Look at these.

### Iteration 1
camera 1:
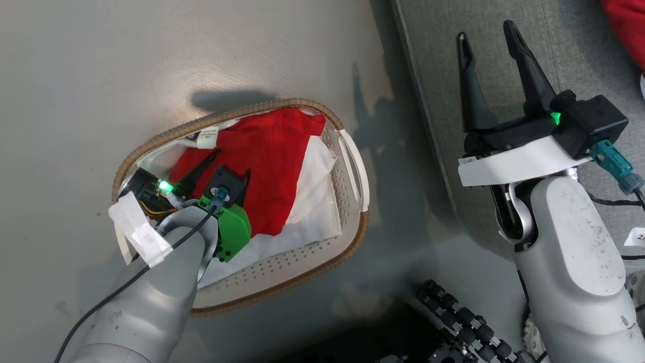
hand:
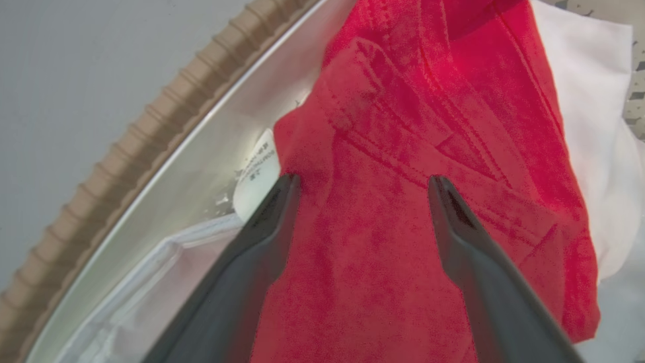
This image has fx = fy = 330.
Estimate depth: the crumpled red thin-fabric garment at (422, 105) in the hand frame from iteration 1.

about 0.12 m

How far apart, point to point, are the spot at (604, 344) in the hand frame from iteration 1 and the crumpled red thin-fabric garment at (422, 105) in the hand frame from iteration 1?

about 0.16 m


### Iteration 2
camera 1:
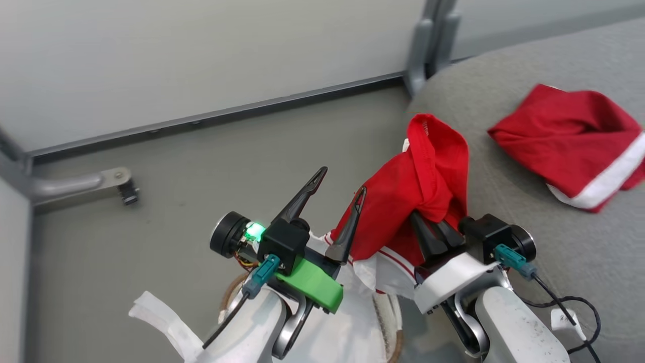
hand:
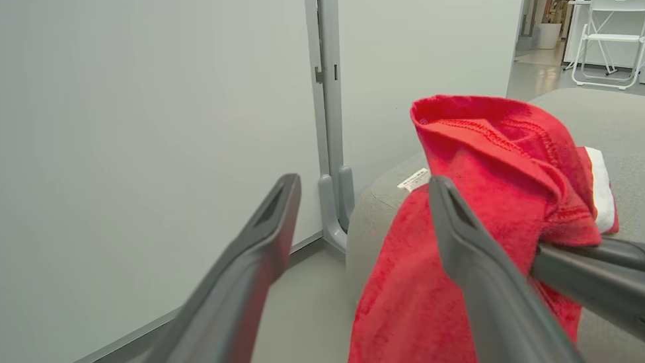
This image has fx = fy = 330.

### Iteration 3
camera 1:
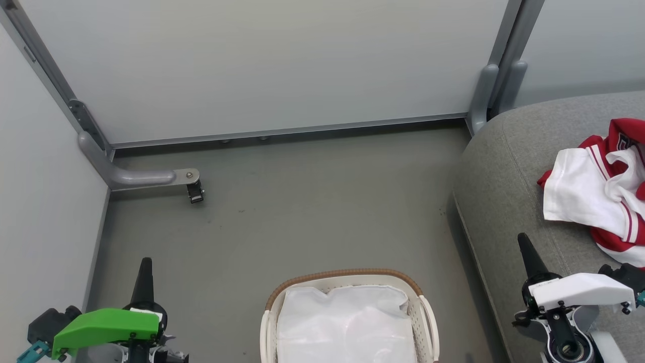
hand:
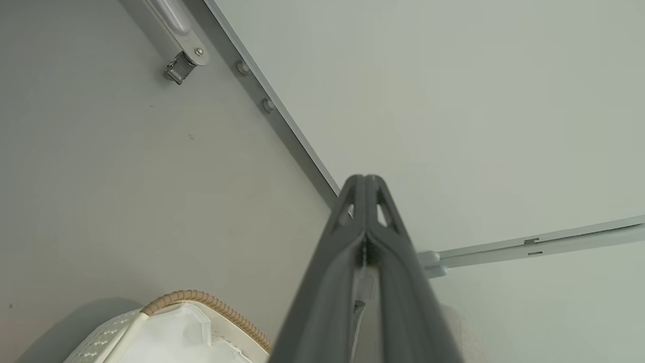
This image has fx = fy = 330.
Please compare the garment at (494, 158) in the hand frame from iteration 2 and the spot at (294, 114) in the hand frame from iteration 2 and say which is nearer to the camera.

the garment at (494, 158) in the hand frame from iteration 2

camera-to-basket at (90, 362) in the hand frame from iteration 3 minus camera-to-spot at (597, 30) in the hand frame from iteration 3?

about -0.13 m

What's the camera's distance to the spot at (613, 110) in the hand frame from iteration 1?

about 0.14 m

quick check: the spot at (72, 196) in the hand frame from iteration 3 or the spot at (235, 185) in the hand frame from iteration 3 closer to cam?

the spot at (72, 196) in the hand frame from iteration 3

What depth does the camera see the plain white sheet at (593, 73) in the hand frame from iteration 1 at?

about 0.14 m

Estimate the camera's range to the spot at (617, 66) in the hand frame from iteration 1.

about 0.14 m

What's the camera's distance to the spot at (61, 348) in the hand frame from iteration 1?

about 0.11 m

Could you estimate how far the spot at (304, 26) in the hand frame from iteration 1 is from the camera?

about 0.12 m

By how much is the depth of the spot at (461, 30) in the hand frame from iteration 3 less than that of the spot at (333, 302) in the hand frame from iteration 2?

0.22 m

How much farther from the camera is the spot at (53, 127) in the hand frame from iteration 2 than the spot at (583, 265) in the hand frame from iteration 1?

0.30 m

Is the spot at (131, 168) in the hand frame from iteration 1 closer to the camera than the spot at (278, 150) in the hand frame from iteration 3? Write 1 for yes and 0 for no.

1

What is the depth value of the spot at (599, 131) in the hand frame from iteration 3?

about 0.53 m

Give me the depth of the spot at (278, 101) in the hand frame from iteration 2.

about 0.64 m

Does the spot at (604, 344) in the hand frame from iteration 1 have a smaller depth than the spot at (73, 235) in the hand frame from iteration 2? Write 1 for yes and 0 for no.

1

